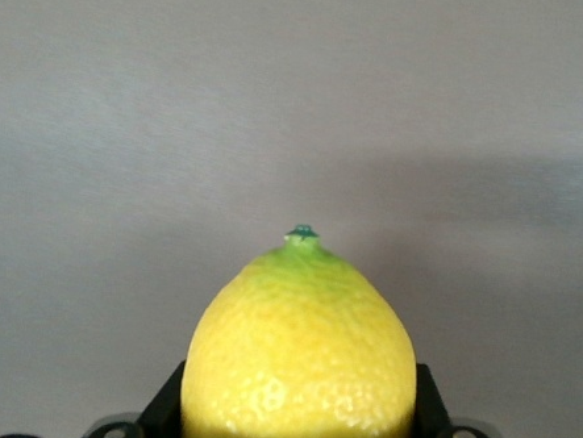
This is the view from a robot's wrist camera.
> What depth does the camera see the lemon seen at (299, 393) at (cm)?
approx. 10.9 cm
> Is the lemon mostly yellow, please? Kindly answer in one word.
Yes
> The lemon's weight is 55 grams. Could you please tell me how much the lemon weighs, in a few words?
55 grams
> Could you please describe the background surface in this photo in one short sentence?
It is a plain grey surface with a soft sheen.
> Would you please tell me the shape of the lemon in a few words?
Rounded, narrowing towards the stem
